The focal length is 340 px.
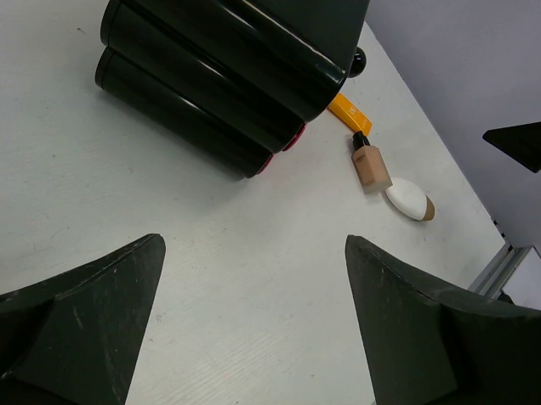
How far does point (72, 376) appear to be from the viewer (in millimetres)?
82

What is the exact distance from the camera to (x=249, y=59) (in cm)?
26.2

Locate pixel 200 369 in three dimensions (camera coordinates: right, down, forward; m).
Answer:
(-0.064, 0.154, 0.302)

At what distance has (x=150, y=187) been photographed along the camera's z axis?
34.4cm

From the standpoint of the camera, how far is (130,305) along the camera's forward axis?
4.53 inches

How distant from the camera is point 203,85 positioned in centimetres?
29.6

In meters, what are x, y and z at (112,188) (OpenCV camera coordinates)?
(-0.155, -0.013, 0.324)

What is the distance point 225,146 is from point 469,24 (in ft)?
1.972

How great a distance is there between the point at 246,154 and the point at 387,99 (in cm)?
41.6

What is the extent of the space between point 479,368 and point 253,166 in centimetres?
31.8

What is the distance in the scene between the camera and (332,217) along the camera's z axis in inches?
17.98

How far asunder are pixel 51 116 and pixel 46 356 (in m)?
0.319

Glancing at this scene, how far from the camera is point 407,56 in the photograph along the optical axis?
74.8 centimetres

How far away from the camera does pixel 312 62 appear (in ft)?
0.847

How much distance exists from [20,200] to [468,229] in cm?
67.2

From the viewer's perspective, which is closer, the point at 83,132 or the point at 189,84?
the point at 189,84

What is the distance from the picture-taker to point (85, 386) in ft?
0.287

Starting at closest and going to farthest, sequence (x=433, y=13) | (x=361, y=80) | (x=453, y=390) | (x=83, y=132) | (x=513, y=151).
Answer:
(x=453, y=390)
(x=83, y=132)
(x=513, y=151)
(x=361, y=80)
(x=433, y=13)

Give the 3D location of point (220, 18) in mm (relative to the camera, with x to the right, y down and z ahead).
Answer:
(-37, -137, 246)

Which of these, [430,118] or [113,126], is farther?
[430,118]

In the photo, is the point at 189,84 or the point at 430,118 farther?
the point at 430,118

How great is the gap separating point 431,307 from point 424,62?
0.795 metres

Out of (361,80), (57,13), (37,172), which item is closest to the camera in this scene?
(37,172)
